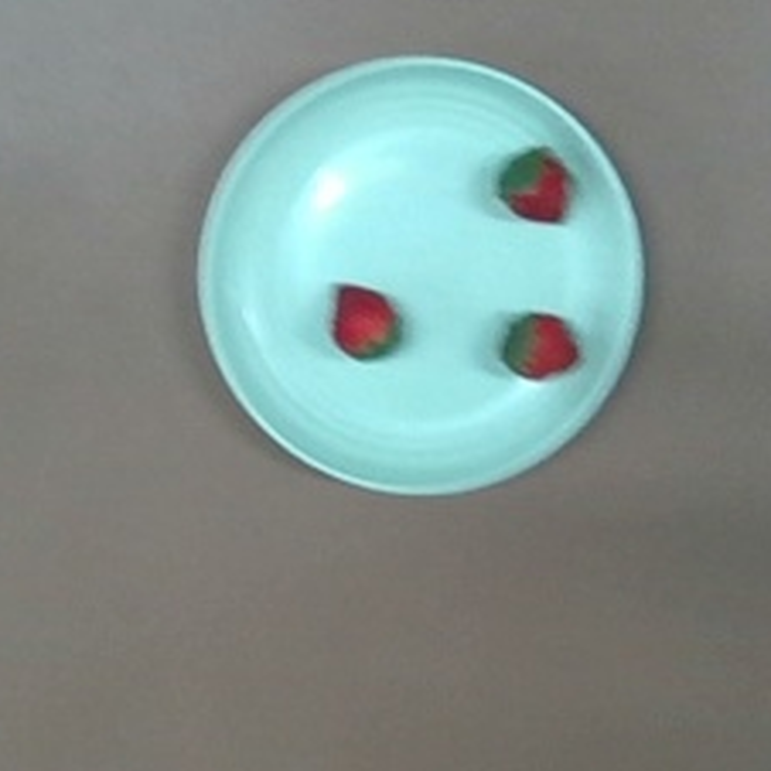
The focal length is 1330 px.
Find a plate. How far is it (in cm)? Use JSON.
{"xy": [363, 185], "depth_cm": 61.8}
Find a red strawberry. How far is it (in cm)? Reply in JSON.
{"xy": [537, 349], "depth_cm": 59.9}
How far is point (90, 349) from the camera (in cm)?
64.4
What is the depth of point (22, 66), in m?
0.625
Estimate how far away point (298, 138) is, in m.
0.608
